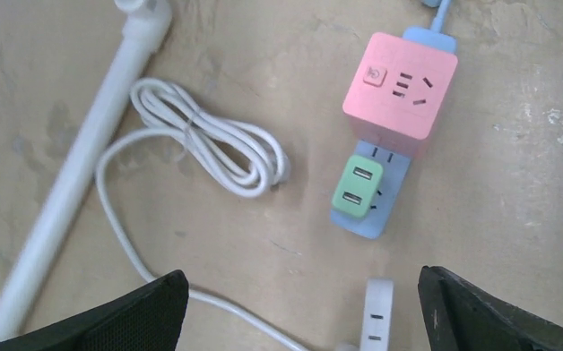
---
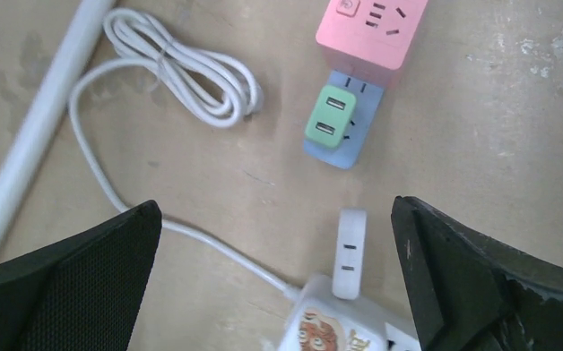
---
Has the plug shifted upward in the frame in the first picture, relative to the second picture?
no
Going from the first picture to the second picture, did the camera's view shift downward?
yes
